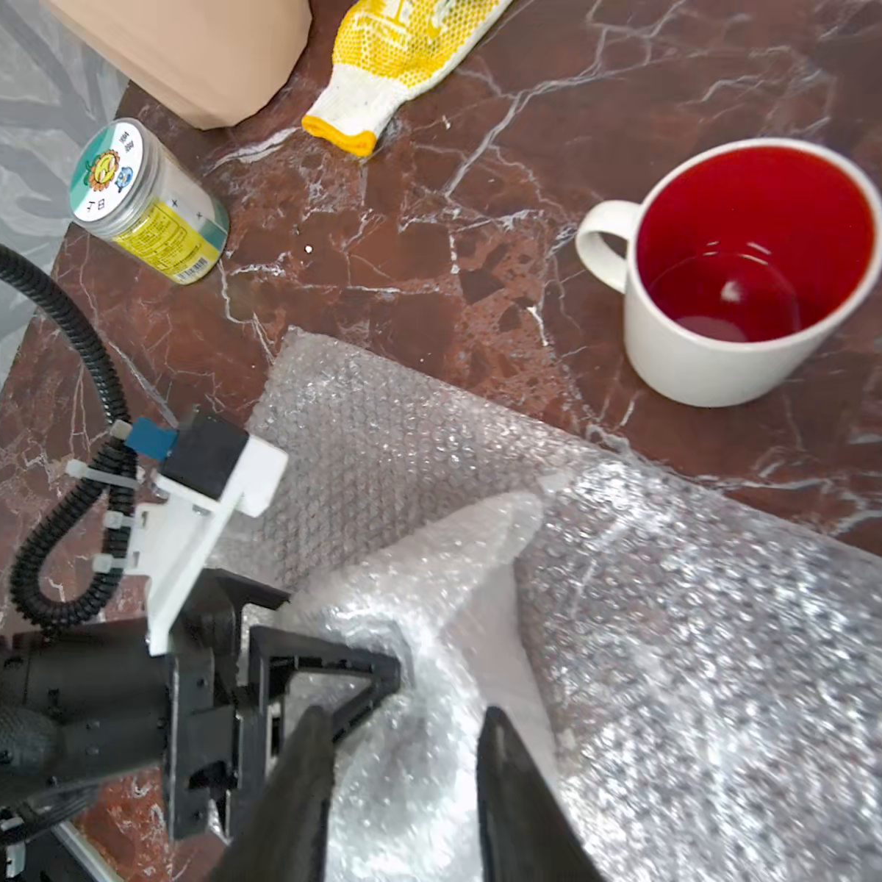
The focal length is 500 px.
To centre the white mug in the shot, which way should the camera pan, right or left?
Answer: Right.
If this photo were placed immediately to the right of another photo, would the white mug be closer to the join than to this photo's outer edge?
Answer: No.
Measured horizontally, which side edge of the photo is a longer distance from the bubble wrap at column 750, row 666: right or left?
Answer: Left.
If this photo were printed and then turned round through a full circle, which side would the handle be on, left or right?
Answer: Right.
